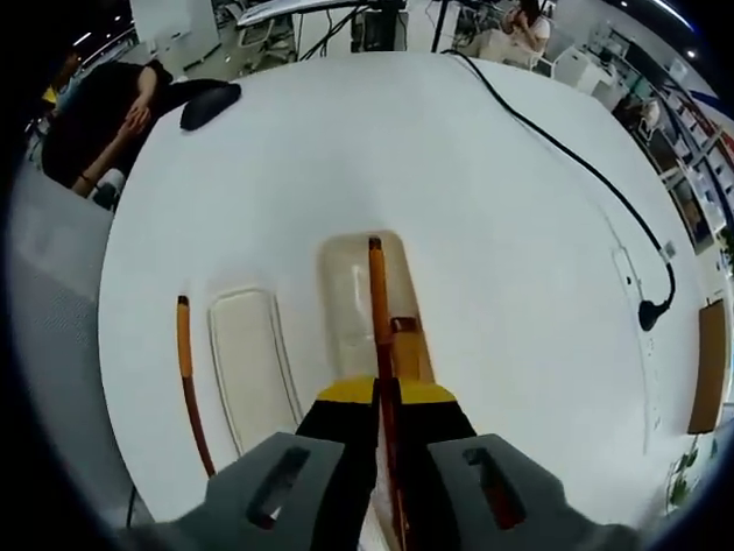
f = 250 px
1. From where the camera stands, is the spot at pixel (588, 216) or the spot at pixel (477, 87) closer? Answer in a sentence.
In the comparison between the spot at pixel (588, 216) and the spot at pixel (477, 87), the closer to the camera is the spot at pixel (588, 216).
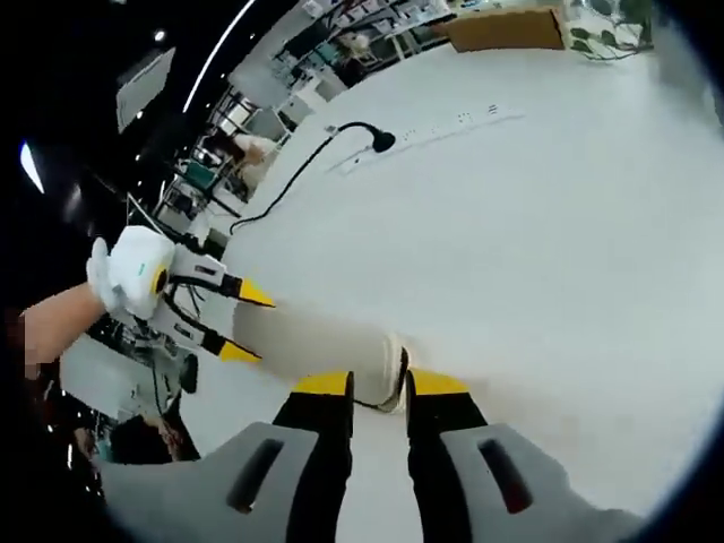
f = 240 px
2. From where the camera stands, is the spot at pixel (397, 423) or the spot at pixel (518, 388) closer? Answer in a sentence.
In the comparison between the spot at pixel (397, 423) and the spot at pixel (518, 388), the closer to the camera is the spot at pixel (518, 388).
